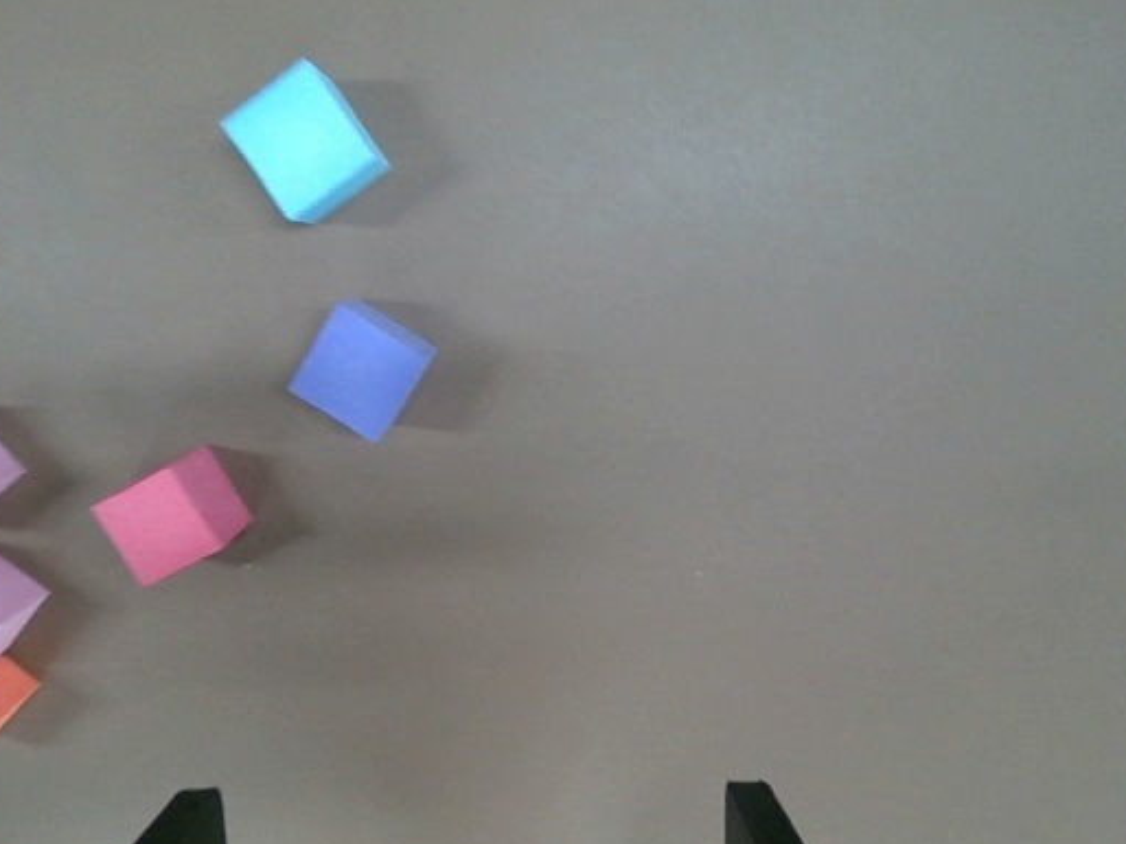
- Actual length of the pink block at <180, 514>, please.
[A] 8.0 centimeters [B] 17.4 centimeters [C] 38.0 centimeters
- [A] 8.0 centimeters
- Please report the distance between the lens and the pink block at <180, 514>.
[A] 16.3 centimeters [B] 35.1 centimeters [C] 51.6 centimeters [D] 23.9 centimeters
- [C] 51.6 centimeters
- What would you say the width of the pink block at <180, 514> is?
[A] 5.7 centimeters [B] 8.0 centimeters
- [A] 5.7 centimeters
